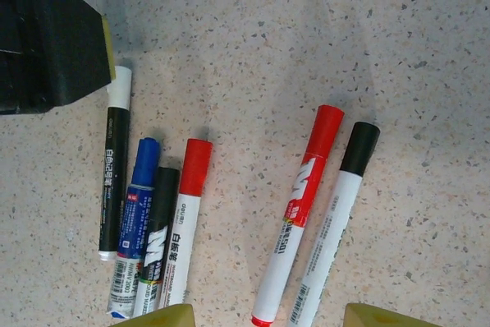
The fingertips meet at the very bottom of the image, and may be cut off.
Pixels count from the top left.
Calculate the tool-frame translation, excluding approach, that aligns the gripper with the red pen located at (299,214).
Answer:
right: 2.0 cm, down: 2.3 cm
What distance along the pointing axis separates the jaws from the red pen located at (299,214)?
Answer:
10.5 cm
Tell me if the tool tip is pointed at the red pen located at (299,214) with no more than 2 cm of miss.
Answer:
no
